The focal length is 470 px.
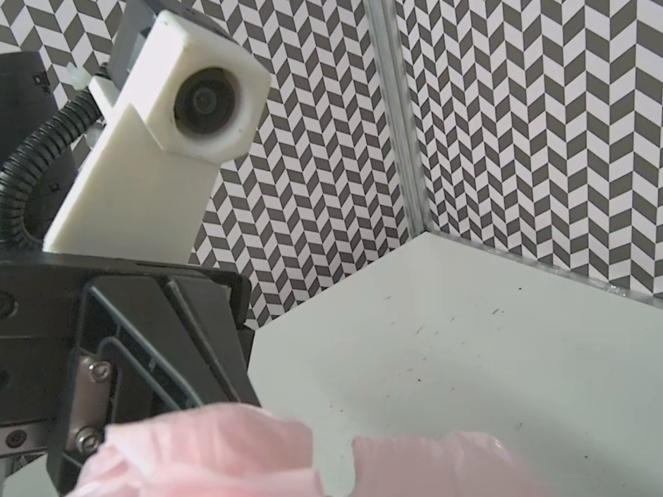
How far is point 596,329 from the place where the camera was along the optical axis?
1.710 ft

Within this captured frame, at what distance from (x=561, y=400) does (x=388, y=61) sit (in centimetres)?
52.3

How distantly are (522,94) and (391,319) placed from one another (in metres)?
0.31

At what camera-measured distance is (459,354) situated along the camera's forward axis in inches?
21.41

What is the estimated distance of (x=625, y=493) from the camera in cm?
36.5

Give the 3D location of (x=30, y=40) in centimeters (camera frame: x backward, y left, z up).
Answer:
(-52.6, 35.1, 22.7)

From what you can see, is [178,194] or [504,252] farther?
[504,252]

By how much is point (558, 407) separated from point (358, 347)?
0.754ft

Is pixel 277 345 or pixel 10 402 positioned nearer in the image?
pixel 10 402

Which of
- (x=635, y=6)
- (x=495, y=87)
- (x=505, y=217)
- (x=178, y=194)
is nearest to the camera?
(x=178, y=194)

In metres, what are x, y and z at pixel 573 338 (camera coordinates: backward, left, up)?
(-0.517, -0.248, -0.088)

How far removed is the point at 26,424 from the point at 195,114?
0.340 feet

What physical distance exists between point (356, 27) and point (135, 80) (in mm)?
673

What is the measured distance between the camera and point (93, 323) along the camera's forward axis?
128mm

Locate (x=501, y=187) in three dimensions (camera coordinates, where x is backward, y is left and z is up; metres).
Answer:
(-0.691, -0.235, 0.079)

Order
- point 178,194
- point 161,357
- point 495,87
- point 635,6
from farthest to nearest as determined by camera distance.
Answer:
1. point 495,87
2. point 635,6
3. point 178,194
4. point 161,357

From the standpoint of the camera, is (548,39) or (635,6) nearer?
(635,6)

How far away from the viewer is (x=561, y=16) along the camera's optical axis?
20.88 inches

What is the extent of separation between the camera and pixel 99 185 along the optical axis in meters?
0.14

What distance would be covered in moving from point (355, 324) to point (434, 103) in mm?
334

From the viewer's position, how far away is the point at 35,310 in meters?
0.12

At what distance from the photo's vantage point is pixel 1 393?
5.02 inches

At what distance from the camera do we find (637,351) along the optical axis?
0.48 metres
